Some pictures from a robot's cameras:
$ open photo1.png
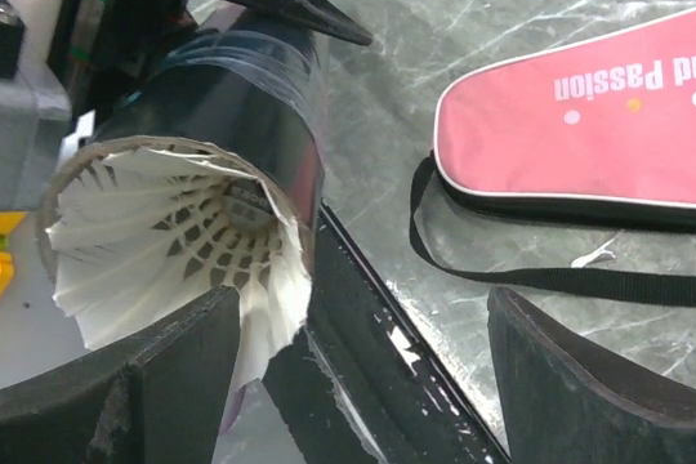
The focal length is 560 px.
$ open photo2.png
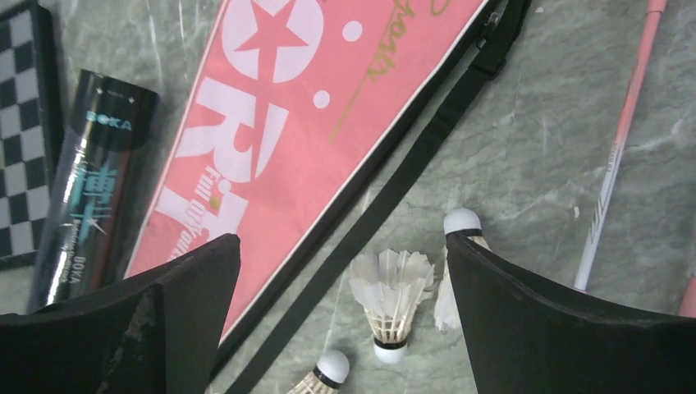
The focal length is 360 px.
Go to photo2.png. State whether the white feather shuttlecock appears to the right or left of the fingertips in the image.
Right
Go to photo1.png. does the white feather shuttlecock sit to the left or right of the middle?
Left
